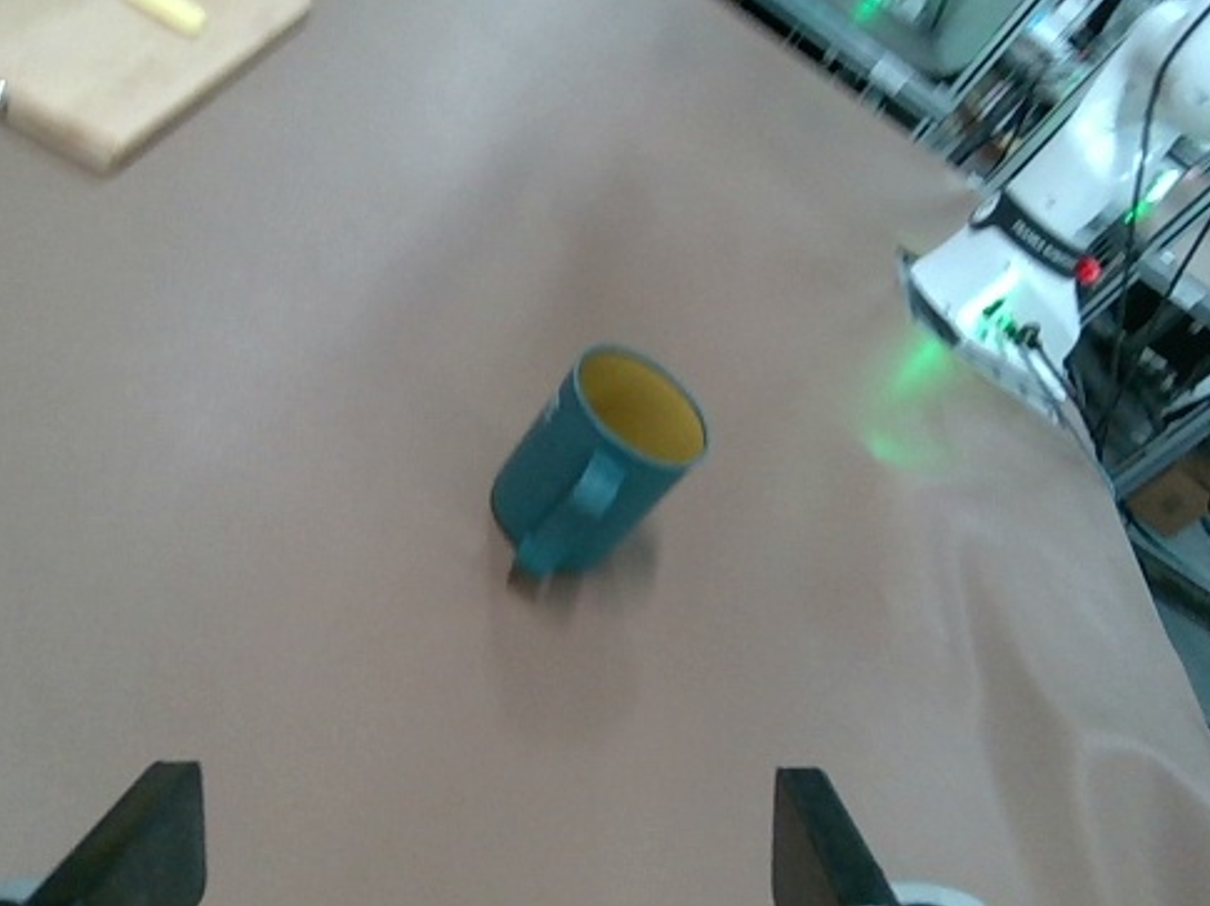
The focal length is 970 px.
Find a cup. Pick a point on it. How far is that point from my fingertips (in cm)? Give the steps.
Where the fingertips would meet: pixel (491, 785), depth: about 16.4 cm
Cup: pixel (575, 502), depth: about 44.6 cm
Ahead = object depth - fingertip depth = 44.6 - 16.4 = 28.2 cm
Right of the fingertips: about 2.1 cm
Down from the fingertips: about -2.4 cm
Distance = sqrt(ahead^2 + right^2 + down^2) = sqrt(28.2^2 + 2.1^2 + (-2.4)^2) = 28.4 cm
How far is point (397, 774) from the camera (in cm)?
38.9
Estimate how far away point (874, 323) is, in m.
1.000
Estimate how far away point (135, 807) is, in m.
0.133
